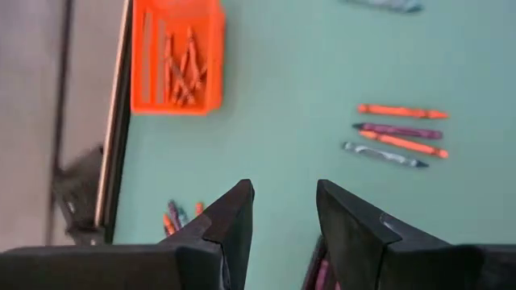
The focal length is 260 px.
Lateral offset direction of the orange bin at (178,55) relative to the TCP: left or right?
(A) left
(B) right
A
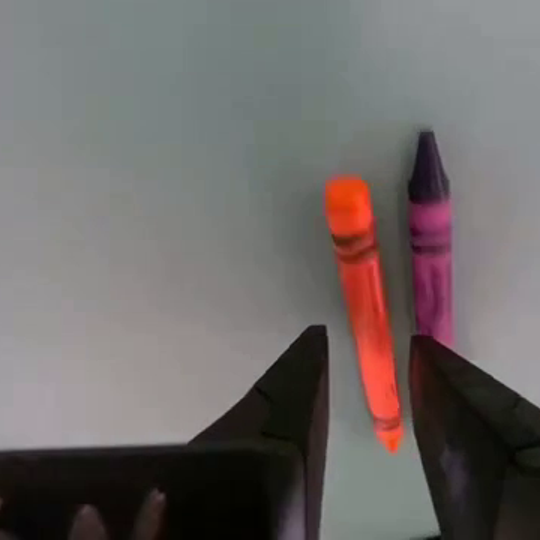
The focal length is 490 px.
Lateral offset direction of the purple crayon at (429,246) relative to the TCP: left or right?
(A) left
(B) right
B
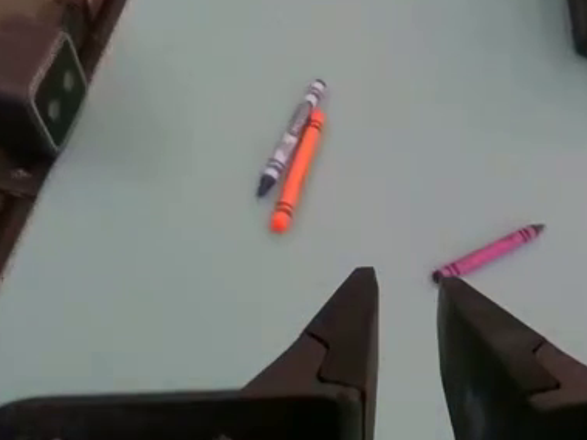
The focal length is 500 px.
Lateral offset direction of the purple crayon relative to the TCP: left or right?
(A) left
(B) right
B
